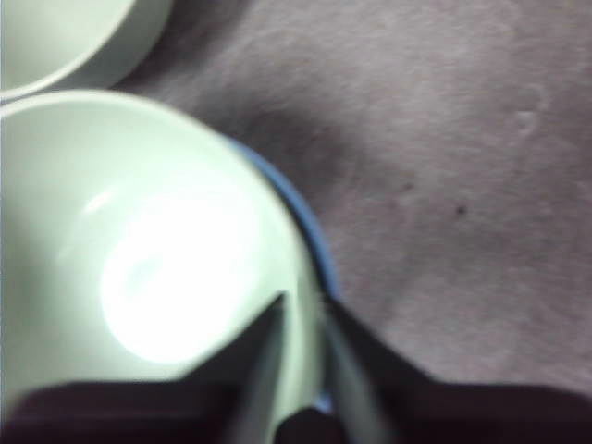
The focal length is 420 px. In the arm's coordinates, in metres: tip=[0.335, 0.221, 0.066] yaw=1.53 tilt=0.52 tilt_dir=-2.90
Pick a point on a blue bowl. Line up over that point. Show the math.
Blue bowl: pixel (315, 251)
Where the gripper would land: (303, 301)
Error right in the image ≈ 0.002 m
Error up in the image ≈ 0.016 m
Image right, in the arm's axes = (cos(yaw), sin(yaw)) = (cos(1.53), sin(1.53)) = (0.041, 0.999)
Image up, in the arm's axes = (-sin(yaw), cos(yaw)) = (-0.999, 0.041)
Move = error right × image right + error up × image up = 0.002 × (0.041, 0.999) + 0.016 × (-0.999, 0.041) = (-0.016, 0.003) m
Target = tip + move = (0.335, 0.221) + (-0.016, 0.003) = (0.319, 0.224) m
Length of the move = √((-0.016)² + 0.003²) = 0.016 m
Lined up before the move (within 0.02 m)? 0.016 < 0.02, so yes
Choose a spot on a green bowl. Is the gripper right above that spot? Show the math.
Green bowl: pixel (139, 258)
Where the gripper would land: (303, 301)
Error right in the image ≈ -0.074 m
Error up in the image ≈ 0.014 m
Image right, in the arm's axes = (cos(yaw), sin(yaw)) = (cos(1.53), sin(1.53)) = (0.041, 0.999)
Image up, in the arm's axes = (-sin(yaw), cos(yaw)) = (-0.999, 0.041)
Move = error right × image right + error up × image up = -0.074 × (0.041, 0.999) + 0.014 × (-0.999, 0.041) = (-0.017, -0.073) m
Target = tip + move = (0.335, 0.221) + (-0.017, -0.073) = (0.318, 0.148) m
Length of the move = √((-0.017)² + (-0.073)²) = 0.075 m
Lined up (within 0.02 m)? 0.075 ≥ 0.02, so no
